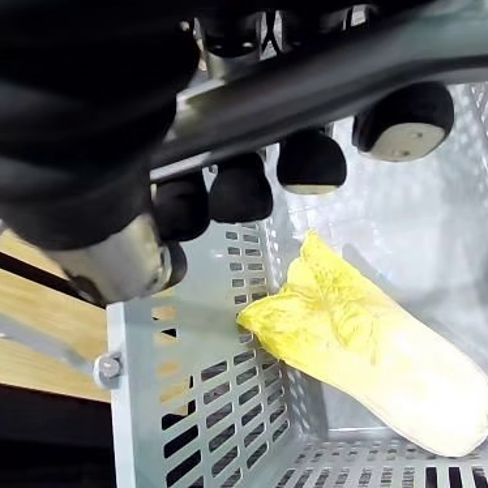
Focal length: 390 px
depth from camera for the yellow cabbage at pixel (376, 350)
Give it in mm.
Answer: 288 millimeters
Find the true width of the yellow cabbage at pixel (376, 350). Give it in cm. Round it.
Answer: 7 centimeters
